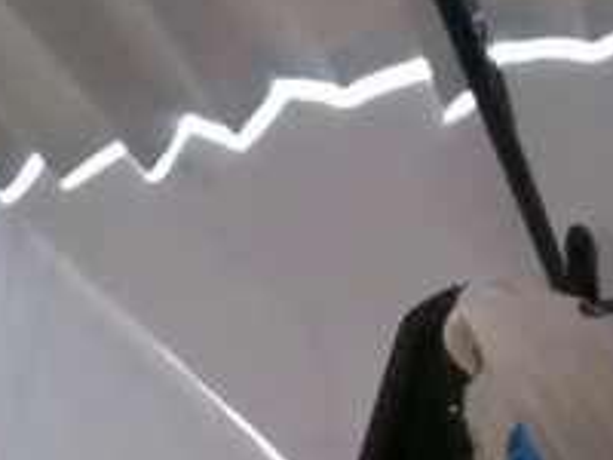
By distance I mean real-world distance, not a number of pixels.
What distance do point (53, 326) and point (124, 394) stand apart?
202mm

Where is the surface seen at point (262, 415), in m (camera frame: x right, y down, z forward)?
(-0.059, 0.260, 1.382)

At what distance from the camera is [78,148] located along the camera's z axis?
5.800ft

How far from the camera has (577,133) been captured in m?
1.437

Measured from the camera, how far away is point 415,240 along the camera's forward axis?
143.9 cm

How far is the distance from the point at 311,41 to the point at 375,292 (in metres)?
0.402

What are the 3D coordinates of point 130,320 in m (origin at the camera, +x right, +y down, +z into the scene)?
(-0.267, 0.143, 1.564)

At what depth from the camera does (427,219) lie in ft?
4.756

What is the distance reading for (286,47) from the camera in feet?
5.133

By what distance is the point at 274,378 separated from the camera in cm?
140.5

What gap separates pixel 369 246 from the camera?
57.61 inches

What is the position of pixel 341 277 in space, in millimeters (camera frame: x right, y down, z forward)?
(55, 72, 1454)

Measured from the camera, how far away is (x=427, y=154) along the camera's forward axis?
1.510 metres

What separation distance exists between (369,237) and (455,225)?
130 millimetres

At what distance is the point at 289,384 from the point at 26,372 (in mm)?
461

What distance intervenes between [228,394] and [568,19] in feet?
2.415

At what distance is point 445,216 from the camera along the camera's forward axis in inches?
56.75

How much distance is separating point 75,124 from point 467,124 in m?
0.657
